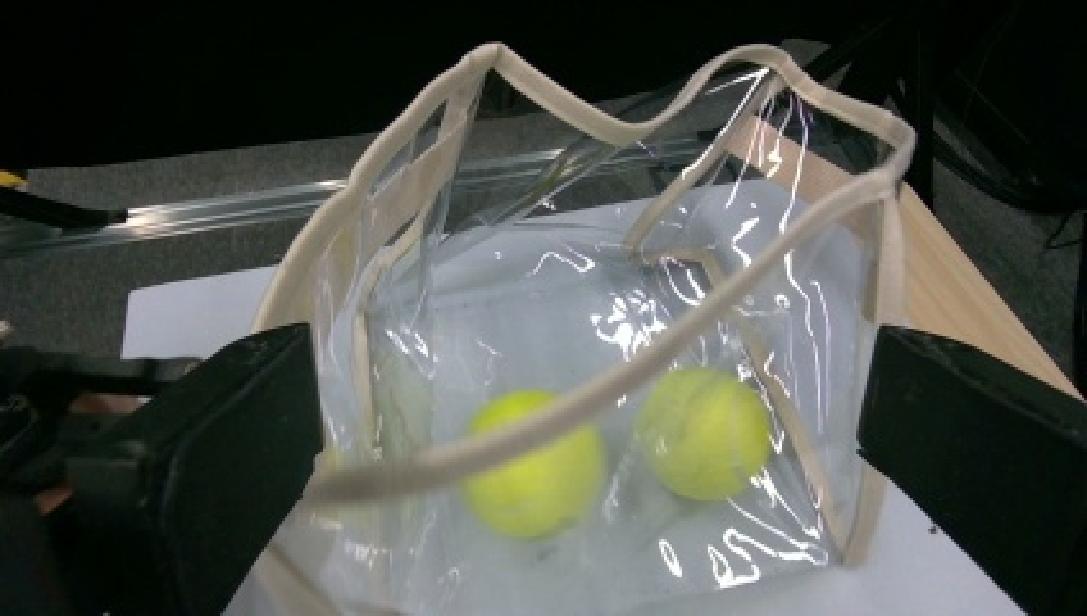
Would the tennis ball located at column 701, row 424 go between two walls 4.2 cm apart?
no

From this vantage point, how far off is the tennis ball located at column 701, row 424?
It's roughly 28.2 cm from the lens.

